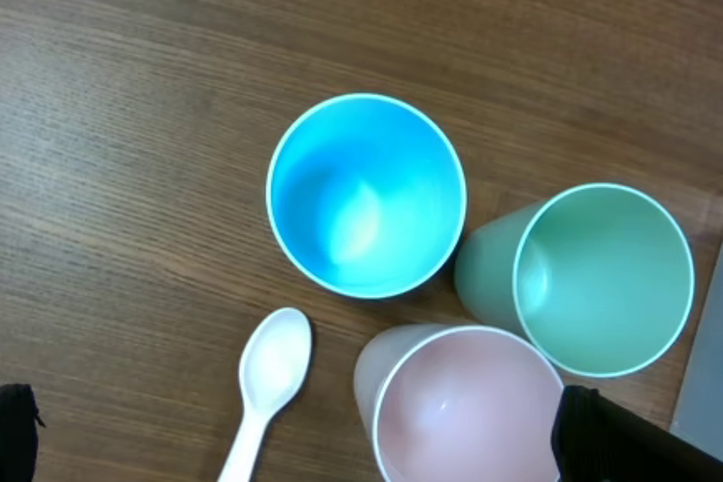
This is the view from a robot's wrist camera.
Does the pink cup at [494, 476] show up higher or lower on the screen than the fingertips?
Lower.
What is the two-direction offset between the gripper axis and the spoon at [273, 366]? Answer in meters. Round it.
0.01 meters to the left; 0.11 meters down.
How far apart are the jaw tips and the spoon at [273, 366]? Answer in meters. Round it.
Roughly 0.18 meters.
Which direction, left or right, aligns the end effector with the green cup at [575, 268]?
Right.
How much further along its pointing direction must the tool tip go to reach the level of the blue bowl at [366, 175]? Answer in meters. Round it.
Roughly 0.19 meters.
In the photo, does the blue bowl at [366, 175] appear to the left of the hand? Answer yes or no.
No.
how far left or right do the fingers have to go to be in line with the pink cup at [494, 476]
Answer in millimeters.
79 millimeters to the right.
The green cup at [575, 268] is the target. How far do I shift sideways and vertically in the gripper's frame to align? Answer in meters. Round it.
0.14 meters to the right; 0.07 meters down.
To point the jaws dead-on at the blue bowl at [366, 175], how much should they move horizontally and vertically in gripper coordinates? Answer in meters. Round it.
0.04 meters to the right; 0.03 meters down.
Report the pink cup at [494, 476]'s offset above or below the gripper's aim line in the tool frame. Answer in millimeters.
113 millimeters down.
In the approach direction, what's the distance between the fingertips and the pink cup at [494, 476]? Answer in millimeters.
Roughly 77 millimeters.
